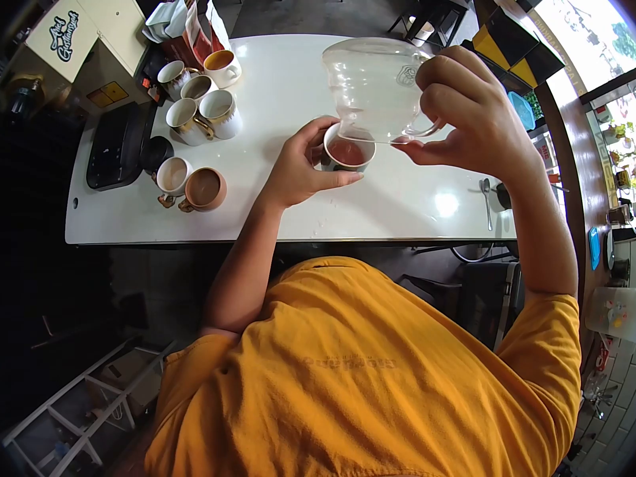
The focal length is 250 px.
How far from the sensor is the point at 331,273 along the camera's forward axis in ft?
1.243

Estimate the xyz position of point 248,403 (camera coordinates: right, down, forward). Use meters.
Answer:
(-0.053, 0.125, 0.151)

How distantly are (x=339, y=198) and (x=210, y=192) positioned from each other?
275 millimetres

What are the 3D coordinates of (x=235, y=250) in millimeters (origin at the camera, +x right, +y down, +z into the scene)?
(-114, 15, 324)

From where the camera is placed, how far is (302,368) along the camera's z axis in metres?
0.187

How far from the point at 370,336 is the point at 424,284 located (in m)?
1.207

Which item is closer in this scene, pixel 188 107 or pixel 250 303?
pixel 250 303

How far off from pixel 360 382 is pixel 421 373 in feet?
0.178

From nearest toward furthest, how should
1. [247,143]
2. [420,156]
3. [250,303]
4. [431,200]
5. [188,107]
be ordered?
[420,156]
[250,303]
[188,107]
[431,200]
[247,143]

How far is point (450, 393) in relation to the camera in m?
0.150

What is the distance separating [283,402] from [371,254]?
1277 mm

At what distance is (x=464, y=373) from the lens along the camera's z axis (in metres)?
0.171

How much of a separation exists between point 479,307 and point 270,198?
100.0 cm

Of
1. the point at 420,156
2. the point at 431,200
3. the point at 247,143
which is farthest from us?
the point at 247,143

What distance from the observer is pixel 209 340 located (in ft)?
0.925

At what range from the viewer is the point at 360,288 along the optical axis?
0.328 meters

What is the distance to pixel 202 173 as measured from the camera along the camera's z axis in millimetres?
450

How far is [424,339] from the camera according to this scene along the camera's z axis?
22.6 centimetres

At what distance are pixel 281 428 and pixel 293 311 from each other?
0.519 ft

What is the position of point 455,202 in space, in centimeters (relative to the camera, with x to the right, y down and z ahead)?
(33.9, -9.1, 53.3)

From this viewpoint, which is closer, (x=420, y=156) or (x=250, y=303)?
(x=420, y=156)

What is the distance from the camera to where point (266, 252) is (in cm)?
34.1
